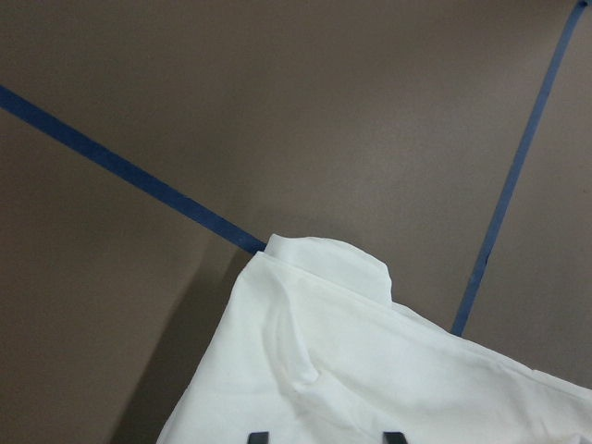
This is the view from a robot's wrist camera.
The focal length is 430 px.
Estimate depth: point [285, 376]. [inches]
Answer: 9.4 in
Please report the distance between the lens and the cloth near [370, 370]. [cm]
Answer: 26.5 cm
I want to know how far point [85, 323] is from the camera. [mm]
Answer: 236 mm
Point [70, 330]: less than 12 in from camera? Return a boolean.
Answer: true
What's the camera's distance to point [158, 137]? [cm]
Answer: 26.1 cm
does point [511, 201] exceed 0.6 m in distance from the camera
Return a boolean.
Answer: false
